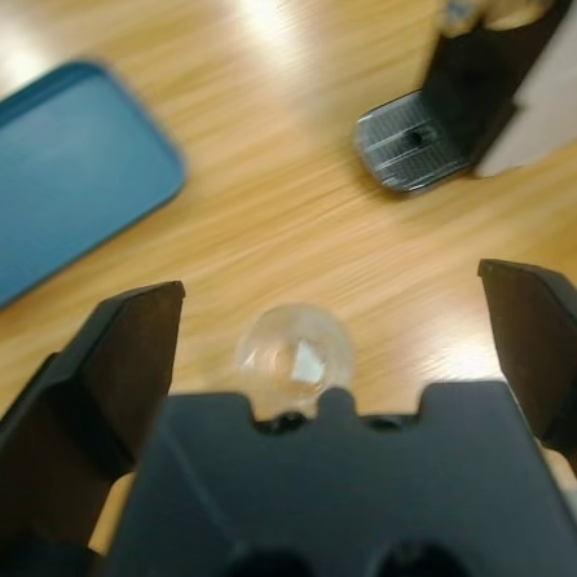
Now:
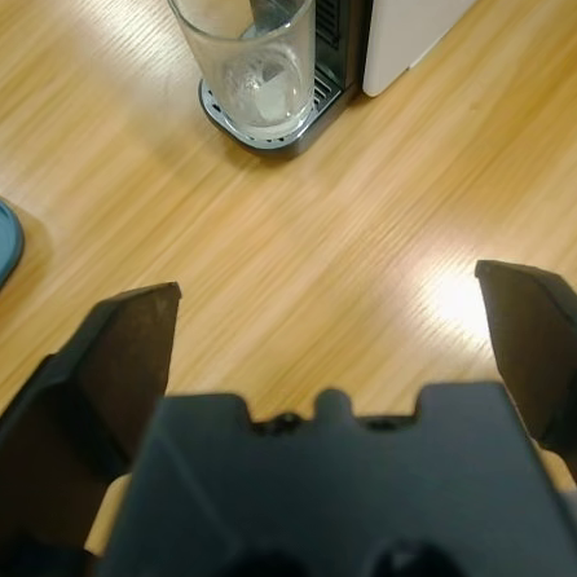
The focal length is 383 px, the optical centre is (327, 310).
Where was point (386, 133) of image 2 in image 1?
[483, 208]
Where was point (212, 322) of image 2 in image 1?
[300, 299]
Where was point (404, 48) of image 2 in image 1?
[523, 152]
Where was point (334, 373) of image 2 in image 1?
[378, 373]
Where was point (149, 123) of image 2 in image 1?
[307, 133]
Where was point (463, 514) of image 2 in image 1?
on the gripper
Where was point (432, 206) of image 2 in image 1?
hidden
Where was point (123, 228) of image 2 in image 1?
[260, 203]
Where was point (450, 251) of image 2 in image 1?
hidden
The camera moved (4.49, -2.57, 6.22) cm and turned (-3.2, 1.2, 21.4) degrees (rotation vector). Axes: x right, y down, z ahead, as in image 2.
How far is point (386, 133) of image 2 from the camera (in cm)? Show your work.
Match in image 1: (483, 208)
Lens distortion: small
Without the rotation = (483, 208) rotated by (3.2, -1.2, -21.4) degrees = (425, 137)
Disparity in x = 425 - 386 = 39 px
Pixels from centre = 425 - 327 = 98 px
Depth = (focal length * move right - pixels from centre * move ahead) / disparity = (383 * 4.49 - 98 * 6.22) / 39 = (1719.67 - 609.56) / 39 = 1110.11 / 39 = 28.5 cm
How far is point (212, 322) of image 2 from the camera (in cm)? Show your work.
Match in image 1: (300, 299)
Lens distortion: small
Without the rotation = (300, 299) rotated by (3.2, -1.2, -21.4) degrees = (286, 290)
Disparity in x = 286 - 212 = 74 px
Pixels from centre = 286 - 327 = -41 px
Depth = (focal length * move right - pixels from centre * move ahead) / disparity = (383 * 4.49 - (-41) * 6.22) / 74 = (1719.67 - (-255.02)) / 74 = 1974.69 / 74 = 26.7 cm
